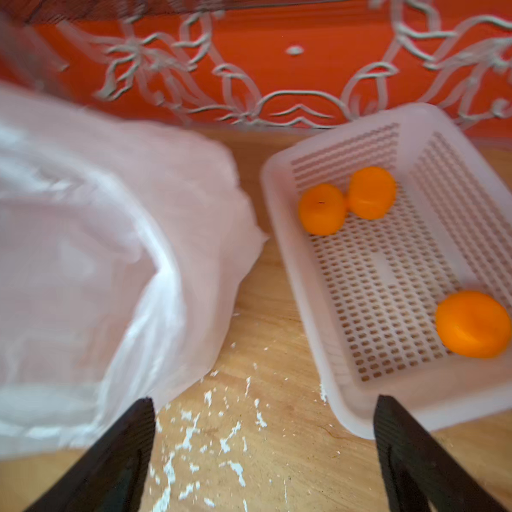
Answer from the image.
Comparing the real sizes of the perforated basket at <458, 237> and the small glossy orange at <372, 187>, the larger is the perforated basket.
Since the perforated basket at <458, 237> won't move, the small glossy orange at <372, 187> must go to the right in the image to meet it.
